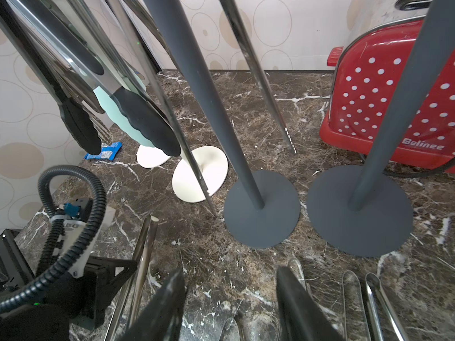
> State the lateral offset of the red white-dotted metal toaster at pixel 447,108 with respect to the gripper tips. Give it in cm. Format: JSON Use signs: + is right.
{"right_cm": 24.6}
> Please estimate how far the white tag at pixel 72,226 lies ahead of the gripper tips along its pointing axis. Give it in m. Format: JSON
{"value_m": 0.123}
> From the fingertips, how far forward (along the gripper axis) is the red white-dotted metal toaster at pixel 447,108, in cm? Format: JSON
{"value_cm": 16.2}
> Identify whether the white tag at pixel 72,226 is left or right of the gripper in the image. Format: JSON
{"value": "left"}
